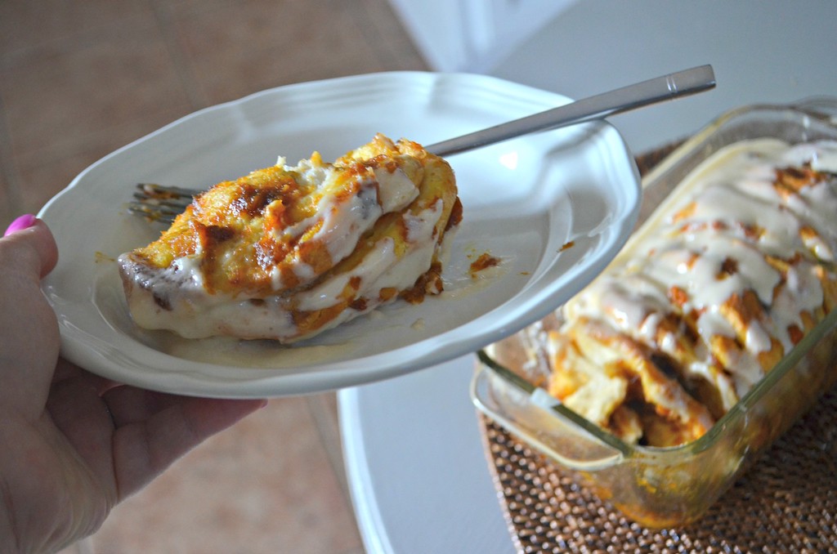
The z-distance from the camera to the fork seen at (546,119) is 18 inches.
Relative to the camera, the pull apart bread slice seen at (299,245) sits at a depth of 16 inches.
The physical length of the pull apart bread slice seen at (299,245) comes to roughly 4 inches.
